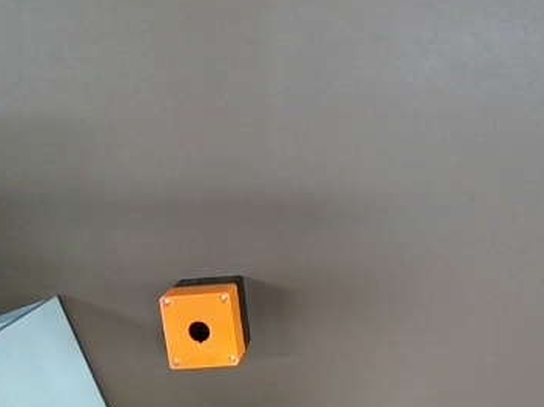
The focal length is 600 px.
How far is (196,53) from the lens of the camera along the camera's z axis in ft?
2.070

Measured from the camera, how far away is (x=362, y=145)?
24.23 inches

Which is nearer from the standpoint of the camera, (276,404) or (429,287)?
(429,287)

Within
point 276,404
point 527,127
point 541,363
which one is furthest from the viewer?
point 276,404

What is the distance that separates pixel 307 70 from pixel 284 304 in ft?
0.829

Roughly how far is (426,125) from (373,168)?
0.070m

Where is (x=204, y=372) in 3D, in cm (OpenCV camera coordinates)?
(-7.6, 19.2, 69.1)

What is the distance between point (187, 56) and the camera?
24.93 inches

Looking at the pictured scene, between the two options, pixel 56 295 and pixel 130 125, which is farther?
pixel 56 295

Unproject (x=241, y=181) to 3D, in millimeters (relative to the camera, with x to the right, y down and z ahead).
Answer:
(-31, -24, 645)

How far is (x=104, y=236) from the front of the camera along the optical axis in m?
0.683

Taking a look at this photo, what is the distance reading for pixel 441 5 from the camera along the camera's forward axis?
57.8cm

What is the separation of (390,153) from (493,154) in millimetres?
107

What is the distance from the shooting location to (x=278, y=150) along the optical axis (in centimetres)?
63.3

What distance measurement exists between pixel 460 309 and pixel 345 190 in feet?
0.589

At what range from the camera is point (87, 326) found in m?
0.705

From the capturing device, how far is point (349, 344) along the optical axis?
65.5 cm

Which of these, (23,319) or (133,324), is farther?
(133,324)

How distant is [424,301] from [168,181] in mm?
304

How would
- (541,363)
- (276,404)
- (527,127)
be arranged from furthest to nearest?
(276,404)
(541,363)
(527,127)

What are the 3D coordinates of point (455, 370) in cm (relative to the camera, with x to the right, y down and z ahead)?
(20.4, 18.6, 63.8)

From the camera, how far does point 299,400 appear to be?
67.7 cm

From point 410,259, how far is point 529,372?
0.609ft
